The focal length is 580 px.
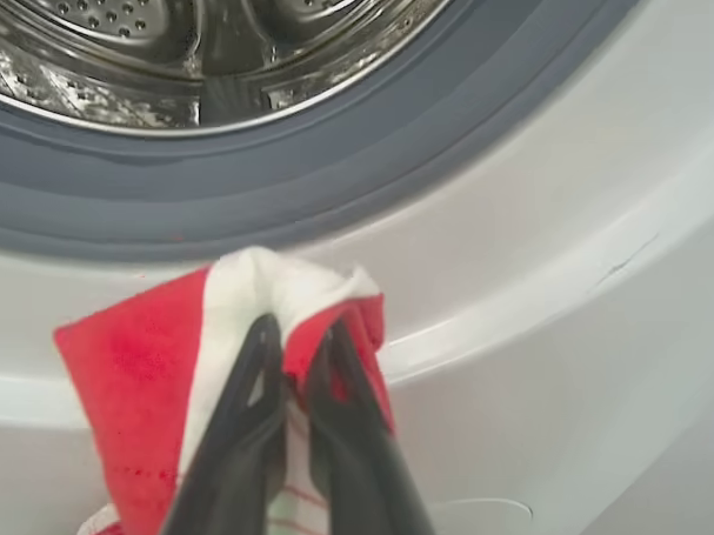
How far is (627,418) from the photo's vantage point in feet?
0.994

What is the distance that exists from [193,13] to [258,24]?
53mm

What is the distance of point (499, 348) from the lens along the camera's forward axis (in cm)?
24.1

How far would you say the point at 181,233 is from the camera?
195mm

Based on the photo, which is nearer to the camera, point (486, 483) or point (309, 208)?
point (309, 208)

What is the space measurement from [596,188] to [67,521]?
0.949 ft

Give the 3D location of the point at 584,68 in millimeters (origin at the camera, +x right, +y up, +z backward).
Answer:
(70, 61, -182)

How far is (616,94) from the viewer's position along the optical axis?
0.623 ft

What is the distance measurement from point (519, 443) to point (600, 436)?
4.5 centimetres

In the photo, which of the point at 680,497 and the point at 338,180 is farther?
the point at 680,497

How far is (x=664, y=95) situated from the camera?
192 millimetres

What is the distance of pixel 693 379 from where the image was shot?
287 mm

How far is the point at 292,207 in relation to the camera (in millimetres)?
194

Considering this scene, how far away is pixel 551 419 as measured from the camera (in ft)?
0.949

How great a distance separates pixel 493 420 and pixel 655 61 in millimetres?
170

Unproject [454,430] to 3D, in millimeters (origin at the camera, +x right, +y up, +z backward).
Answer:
(46, -78, -282)

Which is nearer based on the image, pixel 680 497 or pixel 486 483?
pixel 486 483
